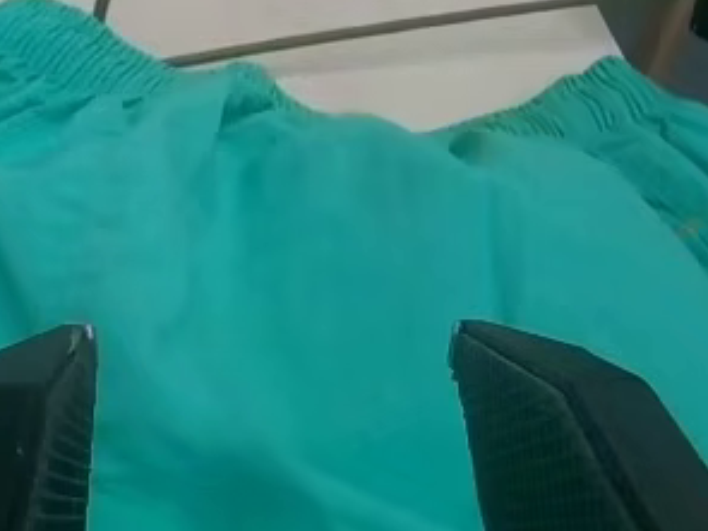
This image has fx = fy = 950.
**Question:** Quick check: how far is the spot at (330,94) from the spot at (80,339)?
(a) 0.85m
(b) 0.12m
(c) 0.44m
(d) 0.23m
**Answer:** d

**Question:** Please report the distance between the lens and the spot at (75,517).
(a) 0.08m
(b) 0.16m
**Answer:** a

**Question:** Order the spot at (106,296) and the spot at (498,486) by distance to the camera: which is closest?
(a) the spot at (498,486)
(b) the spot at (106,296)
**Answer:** a

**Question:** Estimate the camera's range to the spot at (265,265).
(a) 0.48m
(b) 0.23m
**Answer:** b

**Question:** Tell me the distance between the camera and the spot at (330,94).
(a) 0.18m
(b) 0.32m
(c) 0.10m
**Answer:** b

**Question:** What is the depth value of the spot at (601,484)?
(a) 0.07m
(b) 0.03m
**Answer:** a

